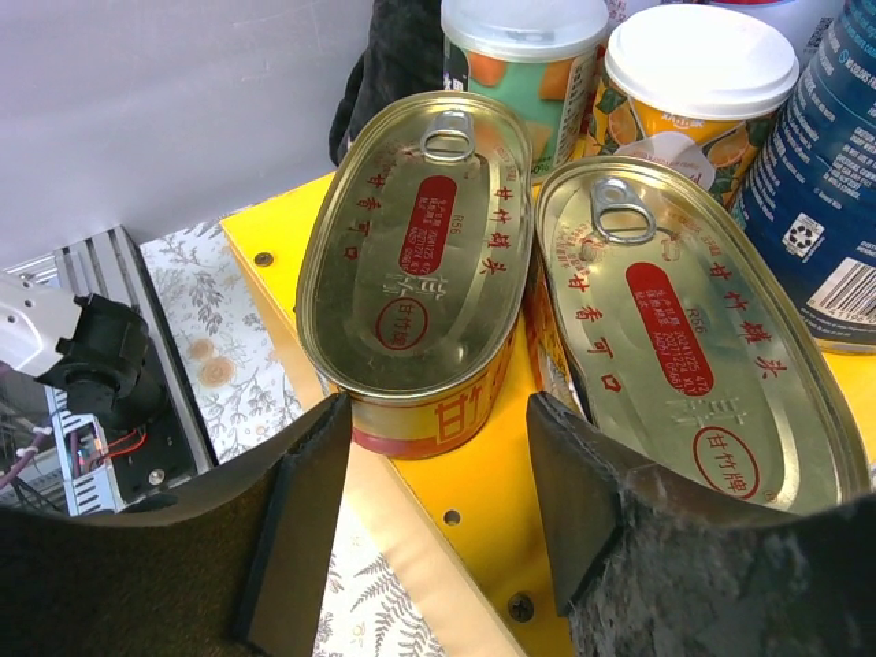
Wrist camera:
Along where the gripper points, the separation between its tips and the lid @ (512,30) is 13.8 centimeters.
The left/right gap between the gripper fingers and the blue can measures 11.8 centimeters to the right.
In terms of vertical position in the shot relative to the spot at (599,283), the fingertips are further down.
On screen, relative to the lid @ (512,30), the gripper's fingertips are lower.
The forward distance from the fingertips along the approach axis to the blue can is 6.2 centimeters.
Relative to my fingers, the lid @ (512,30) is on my right.
